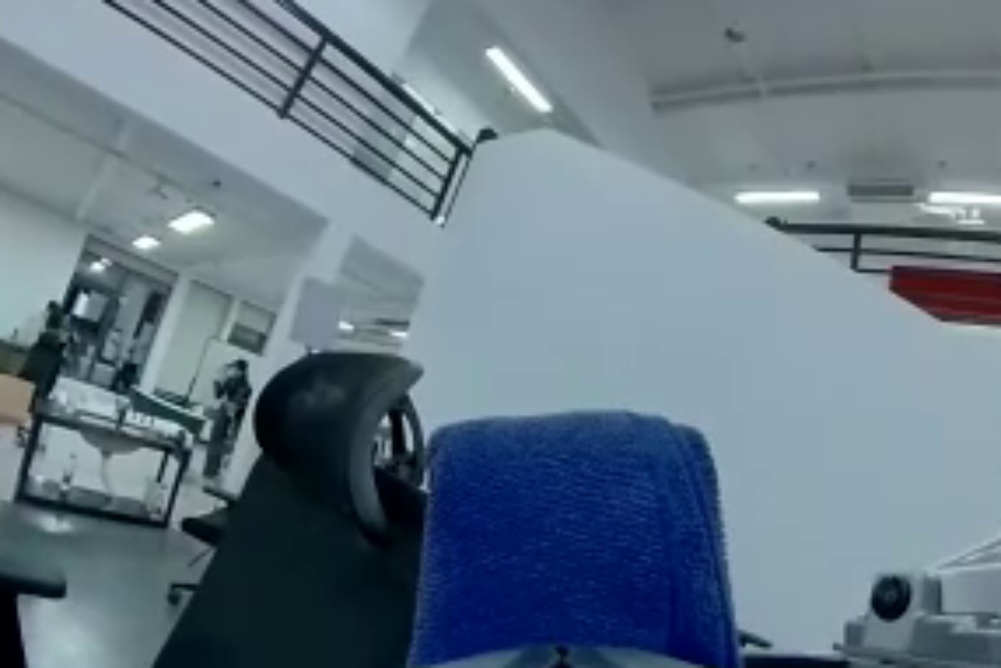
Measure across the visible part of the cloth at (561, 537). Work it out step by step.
Actual span ≈ 8.2 cm
Edges: (424, 534), (725, 541)
Span in pixels = sqrt((725 - 424)^2 + (541 - 534)^2) = 301 px
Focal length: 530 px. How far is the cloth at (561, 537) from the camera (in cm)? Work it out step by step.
Distance from the camera = focal length * actual span / span in pixels = 530 * 8.2 / 301 = 14.4 cm
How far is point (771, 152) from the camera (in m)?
6.440
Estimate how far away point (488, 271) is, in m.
3.860
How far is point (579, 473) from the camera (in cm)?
13.8
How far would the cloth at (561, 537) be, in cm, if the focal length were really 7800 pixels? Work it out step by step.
Distance from the camera = focal length * actual span / span in pixels = 7800 * 8.2 / 301 = 212.5 cm
